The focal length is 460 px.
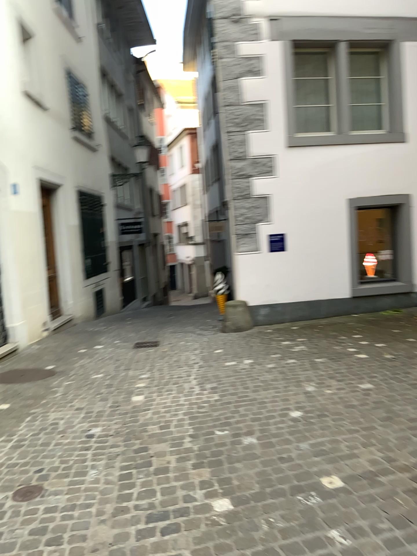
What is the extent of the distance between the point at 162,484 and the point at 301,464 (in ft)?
2.57

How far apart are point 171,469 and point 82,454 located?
2.25 feet

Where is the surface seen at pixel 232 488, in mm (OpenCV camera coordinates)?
(131, 1143, 2449)

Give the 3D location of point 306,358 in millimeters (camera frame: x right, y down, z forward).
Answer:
(1030, 903, 4848)

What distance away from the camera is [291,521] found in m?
2.12

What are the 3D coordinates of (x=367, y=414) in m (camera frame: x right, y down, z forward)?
(1.10, 0.99, 3.21)

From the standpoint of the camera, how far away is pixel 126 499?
2.46 meters

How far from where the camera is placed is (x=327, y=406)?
11.3ft

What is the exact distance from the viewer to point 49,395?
4391mm

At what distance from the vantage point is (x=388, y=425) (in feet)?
9.86

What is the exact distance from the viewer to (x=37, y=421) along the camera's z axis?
12.2 ft

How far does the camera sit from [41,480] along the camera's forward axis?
2.74 meters

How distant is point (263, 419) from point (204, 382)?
3.80ft

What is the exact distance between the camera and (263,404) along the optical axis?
12.0 feet

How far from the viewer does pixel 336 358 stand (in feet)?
15.4
